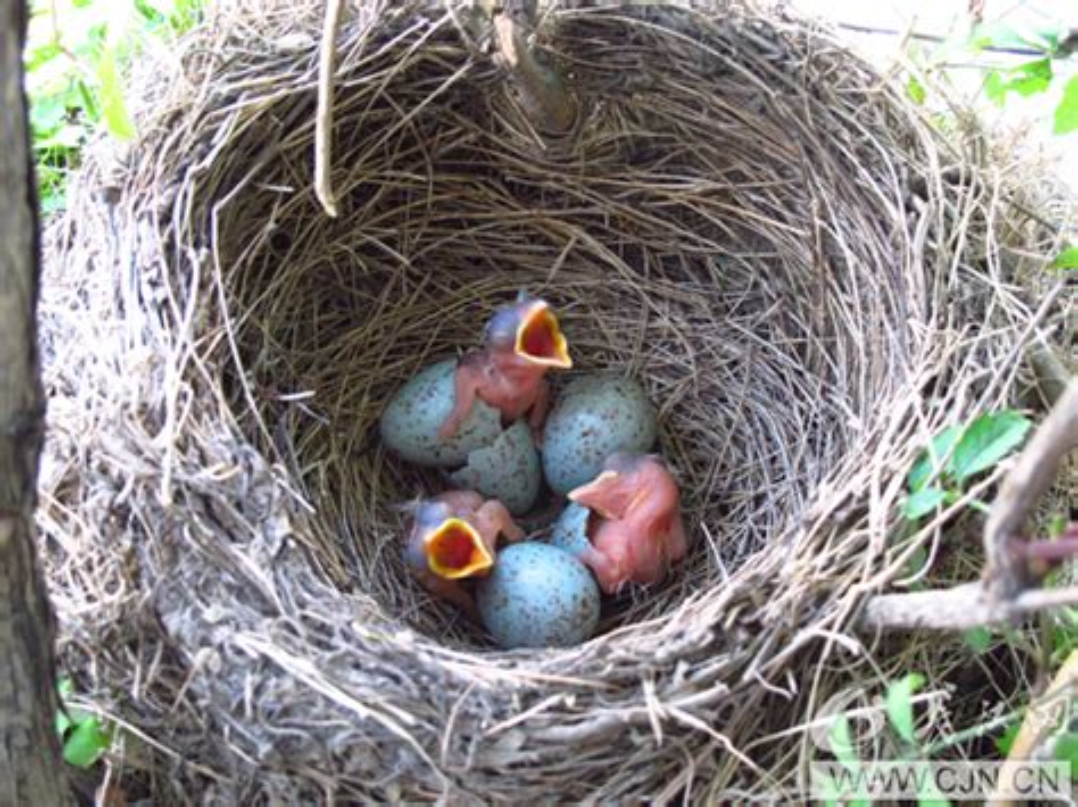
In terms of distance to the camera, between the green foliage at (960, 460) and the egg shell at (594, 428) the larger belongs to the egg shell.
In reality, the speckled egg at (537, 598) is 21 mm wide.
The real width of the egg shell at (594, 428) is roughly 21 mm.
